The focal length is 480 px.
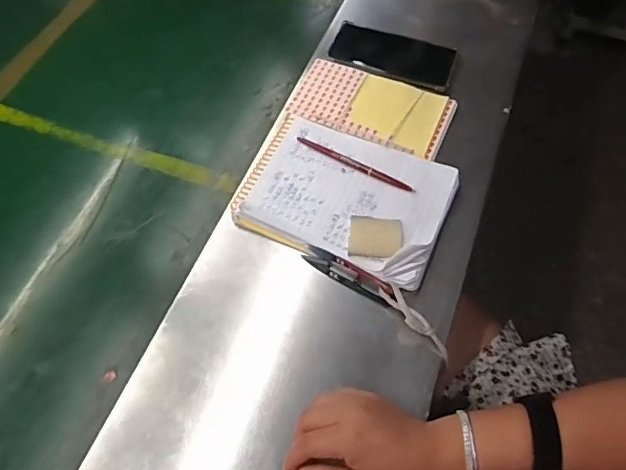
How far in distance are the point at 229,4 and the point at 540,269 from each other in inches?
37.51

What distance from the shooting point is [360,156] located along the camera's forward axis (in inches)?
21.12

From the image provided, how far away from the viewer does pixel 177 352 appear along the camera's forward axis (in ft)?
2.787

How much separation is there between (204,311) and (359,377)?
493 millimetres

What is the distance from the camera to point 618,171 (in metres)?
1.273

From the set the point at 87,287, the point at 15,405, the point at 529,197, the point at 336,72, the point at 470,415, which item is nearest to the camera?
the point at 470,415

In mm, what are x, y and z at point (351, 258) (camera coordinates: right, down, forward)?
(39, 24, 483)

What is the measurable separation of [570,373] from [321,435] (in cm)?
33.9

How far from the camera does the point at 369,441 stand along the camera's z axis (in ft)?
1.198

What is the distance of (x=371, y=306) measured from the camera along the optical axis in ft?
1.554

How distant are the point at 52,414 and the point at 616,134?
1509 millimetres

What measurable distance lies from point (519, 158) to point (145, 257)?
3.572ft

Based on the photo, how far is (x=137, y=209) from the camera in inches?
22.49

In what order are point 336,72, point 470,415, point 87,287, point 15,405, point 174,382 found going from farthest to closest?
point 174,382, point 336,72, point 87,287, point 15,405, point 470,415

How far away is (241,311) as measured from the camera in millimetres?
904

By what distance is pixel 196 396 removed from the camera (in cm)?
85.5

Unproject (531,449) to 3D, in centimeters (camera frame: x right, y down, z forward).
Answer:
(16.6, 16.3, 35.5)

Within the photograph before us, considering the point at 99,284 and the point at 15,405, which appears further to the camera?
the point at 99,284

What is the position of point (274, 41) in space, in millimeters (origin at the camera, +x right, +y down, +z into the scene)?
(-58, -291, 713)

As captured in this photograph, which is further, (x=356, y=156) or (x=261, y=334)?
(x=261, y=334)

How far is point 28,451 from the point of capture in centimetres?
46.2

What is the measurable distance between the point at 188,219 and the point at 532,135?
43.44 inches

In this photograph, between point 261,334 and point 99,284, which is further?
point 261,334
